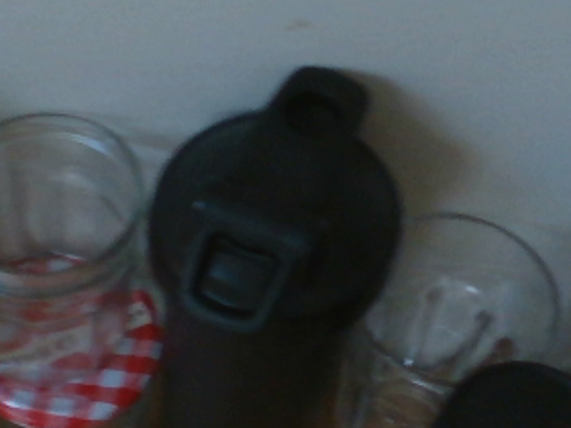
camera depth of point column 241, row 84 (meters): 0.46
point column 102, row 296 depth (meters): 0.47
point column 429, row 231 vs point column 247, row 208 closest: point column 247, row 208
